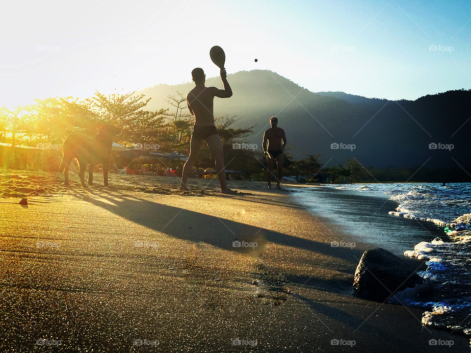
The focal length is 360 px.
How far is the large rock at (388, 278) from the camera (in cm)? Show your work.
Opposite edges: (354, 279), (423, 279)
True size: about 36.4 cm
Size in the image = 423 - 354 = 69 px
Distance from the camera = focal length * true size / size in the image = 360 * 36.4 / 69 = 189.9 cm
